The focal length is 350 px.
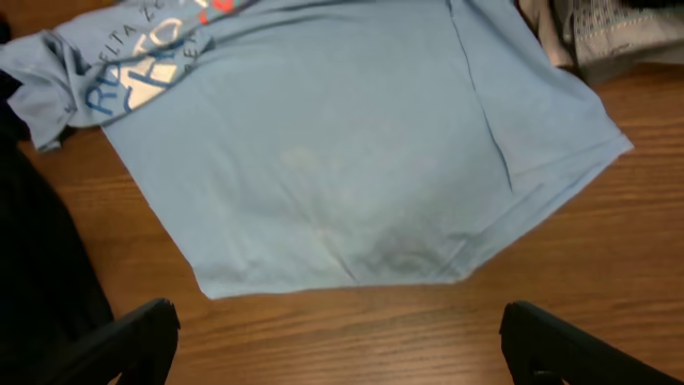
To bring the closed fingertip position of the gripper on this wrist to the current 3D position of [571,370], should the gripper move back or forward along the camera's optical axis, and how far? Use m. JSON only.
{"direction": "back", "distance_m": 0.027}

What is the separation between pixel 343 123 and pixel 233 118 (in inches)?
4.91

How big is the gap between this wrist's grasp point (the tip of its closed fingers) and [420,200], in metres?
0.27

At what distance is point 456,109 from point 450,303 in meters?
0.19

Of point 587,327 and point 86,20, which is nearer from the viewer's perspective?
point 587,327

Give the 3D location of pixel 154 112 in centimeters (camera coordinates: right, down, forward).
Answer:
(-21.6, -9.2, 40.4)

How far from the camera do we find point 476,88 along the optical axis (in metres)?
0.34

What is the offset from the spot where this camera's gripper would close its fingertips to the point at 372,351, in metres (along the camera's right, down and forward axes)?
(0.035, 0.131, 0.263)

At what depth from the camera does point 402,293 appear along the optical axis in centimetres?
35.2

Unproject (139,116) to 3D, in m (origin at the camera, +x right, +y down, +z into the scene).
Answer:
(-0.236, -0.089, 0.407)

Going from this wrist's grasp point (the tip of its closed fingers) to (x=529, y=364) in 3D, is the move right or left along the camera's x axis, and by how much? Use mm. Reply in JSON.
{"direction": "right", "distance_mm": 46}

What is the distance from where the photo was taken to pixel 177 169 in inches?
15.67

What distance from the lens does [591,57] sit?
263 millimetres

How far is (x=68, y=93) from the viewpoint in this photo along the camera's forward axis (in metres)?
0.39

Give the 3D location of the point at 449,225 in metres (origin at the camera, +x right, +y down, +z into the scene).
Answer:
(0.109, 0.034, 0.342)

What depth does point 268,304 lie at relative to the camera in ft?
1.24

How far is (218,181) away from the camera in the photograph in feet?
1.27

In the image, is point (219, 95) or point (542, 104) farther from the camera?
point (219, 95)

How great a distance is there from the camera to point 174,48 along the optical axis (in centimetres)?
39.4

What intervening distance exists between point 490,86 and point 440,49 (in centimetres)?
6.0

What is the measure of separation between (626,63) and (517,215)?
6.05 inches

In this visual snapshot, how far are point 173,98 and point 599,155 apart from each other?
44.5 centimetres

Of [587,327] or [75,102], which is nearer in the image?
[587,327]

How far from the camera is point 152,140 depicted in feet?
1.33

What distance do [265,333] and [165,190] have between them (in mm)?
199
